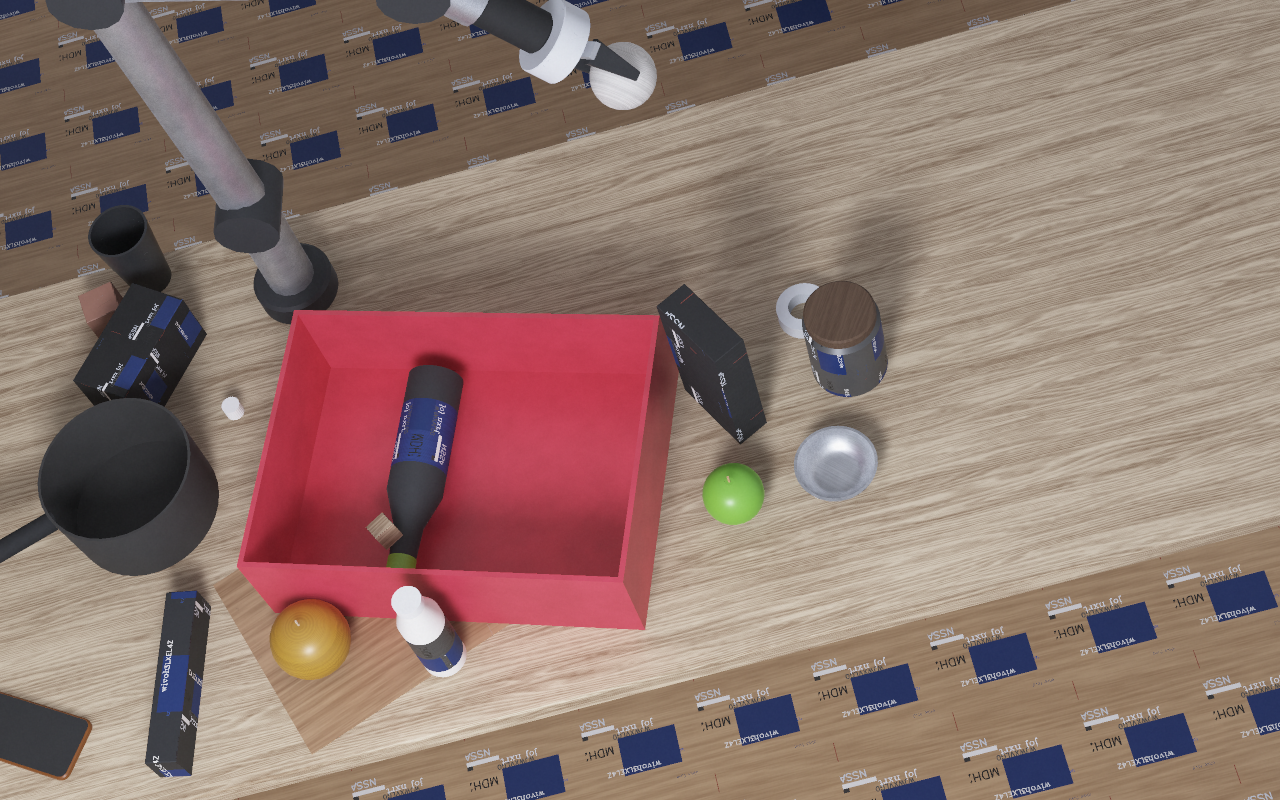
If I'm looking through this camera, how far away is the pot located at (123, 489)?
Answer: 2.45 meters
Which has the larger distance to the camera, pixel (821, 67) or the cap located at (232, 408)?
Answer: Pixel (821, 67)
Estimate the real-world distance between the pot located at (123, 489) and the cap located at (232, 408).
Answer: 0.15 meters
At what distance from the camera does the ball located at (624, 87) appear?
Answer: 2.16 meters
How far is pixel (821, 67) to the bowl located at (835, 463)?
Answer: 1.46 meters
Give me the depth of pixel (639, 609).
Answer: 2.23 meters
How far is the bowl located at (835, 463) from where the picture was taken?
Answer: 2.30 meters
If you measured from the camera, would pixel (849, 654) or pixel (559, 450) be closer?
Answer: Pixel (559, 450)
